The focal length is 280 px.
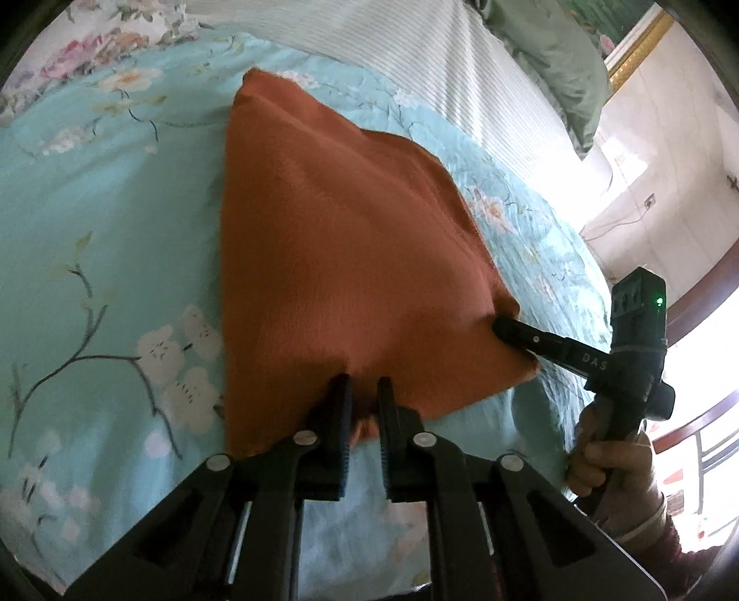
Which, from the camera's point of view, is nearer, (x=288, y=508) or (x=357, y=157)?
(x=288, y=508)

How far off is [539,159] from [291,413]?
2.835 ft

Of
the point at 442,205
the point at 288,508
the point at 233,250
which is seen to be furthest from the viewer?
the point at 442,205

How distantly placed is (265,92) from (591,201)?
1.11 meters

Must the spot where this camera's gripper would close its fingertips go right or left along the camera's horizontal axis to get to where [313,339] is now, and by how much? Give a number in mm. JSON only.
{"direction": "left", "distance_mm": 20}

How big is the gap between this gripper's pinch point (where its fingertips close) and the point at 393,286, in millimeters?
53

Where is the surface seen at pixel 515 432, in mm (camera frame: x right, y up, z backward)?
(126, -101, -197)

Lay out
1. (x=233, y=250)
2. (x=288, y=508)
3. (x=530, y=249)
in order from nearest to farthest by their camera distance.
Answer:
1. (x=288, y=508)
2. (x=233, y=250)
3. (x=530, y=249)

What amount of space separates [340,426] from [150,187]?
0.618 ft

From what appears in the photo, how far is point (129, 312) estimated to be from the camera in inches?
4.04

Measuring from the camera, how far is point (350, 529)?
10.3cm

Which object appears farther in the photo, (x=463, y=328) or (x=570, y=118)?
(x=570, y=118)

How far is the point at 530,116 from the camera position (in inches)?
20.07

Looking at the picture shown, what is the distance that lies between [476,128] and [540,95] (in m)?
0.23

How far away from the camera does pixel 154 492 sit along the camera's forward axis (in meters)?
0.07

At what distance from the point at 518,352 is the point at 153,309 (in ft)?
0.82

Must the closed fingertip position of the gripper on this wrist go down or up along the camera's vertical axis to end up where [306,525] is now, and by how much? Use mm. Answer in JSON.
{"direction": "down", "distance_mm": 58}

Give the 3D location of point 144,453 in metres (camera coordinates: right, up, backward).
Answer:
(-0.088, -0.058, -0.078)

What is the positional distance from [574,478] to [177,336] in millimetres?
319

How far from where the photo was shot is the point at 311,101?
0.23m

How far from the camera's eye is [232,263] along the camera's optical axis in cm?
12.1

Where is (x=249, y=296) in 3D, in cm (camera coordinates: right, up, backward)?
(-4.8, 0.5, -11.3)

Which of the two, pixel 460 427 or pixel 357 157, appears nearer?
pixel 460 427

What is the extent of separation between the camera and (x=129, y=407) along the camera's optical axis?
3.29 inches

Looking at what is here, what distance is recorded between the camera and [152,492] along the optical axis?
71 mm

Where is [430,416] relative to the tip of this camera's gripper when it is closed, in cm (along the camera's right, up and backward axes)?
(3.6, -2.2, -1.2)

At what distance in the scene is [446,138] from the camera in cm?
48.5
